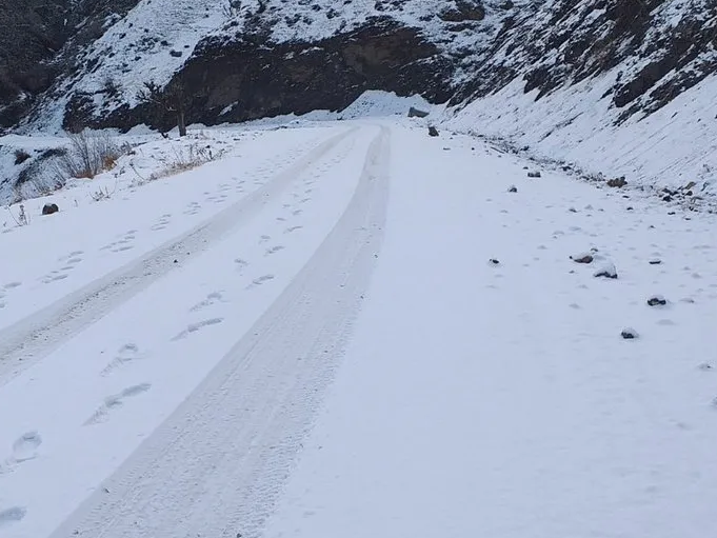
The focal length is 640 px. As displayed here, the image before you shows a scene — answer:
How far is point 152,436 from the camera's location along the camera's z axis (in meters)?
3.35

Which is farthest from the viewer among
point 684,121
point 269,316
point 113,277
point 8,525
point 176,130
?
point 176,130

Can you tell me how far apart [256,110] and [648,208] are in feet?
151

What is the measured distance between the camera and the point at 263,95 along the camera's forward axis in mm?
52018

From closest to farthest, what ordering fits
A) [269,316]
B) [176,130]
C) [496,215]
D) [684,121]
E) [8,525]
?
[8,525], [269,316], [496,215], [684,121], [176,130]

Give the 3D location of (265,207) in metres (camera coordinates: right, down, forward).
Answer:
(-1.38, -0.89, 9.33)

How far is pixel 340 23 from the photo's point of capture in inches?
2059

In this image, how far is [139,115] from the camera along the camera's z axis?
52105mm

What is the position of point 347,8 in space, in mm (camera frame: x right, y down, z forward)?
(-1059, -21146, 53317)

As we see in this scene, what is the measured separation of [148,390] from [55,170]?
35696 mm

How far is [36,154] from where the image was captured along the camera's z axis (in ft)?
130

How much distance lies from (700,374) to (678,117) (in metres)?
10.9

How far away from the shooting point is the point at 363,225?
7913 millimetres

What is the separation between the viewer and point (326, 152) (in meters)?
16.5

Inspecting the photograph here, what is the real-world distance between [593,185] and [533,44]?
22723mm

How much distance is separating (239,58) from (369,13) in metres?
11.1

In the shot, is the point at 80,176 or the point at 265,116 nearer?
the point at 80,176

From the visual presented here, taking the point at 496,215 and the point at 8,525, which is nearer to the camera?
the point at 8,525

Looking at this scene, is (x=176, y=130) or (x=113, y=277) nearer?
(x=113, y=277)

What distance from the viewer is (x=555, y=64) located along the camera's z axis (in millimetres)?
24839

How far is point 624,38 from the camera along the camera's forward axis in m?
20.3

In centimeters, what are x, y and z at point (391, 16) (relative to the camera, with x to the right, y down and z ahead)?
(233, -1957, 5108)

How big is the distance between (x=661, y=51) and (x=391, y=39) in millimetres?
35261
